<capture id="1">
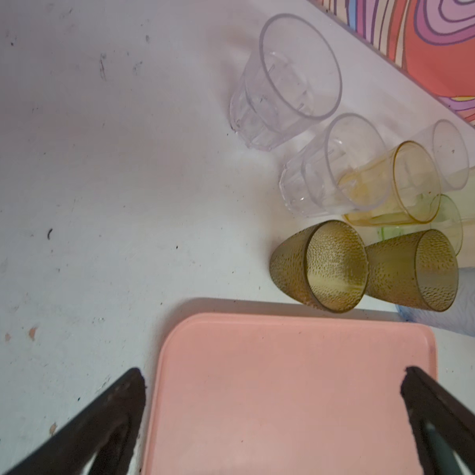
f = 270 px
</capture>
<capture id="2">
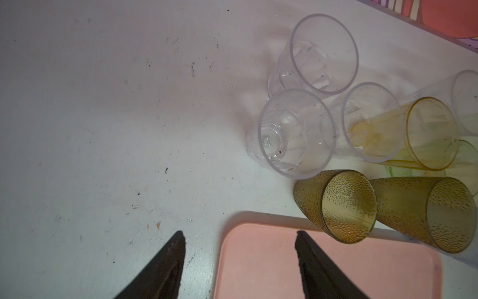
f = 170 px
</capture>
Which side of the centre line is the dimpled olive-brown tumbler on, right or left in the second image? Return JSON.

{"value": "right"}

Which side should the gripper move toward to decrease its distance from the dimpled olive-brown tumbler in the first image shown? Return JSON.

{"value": "right"}

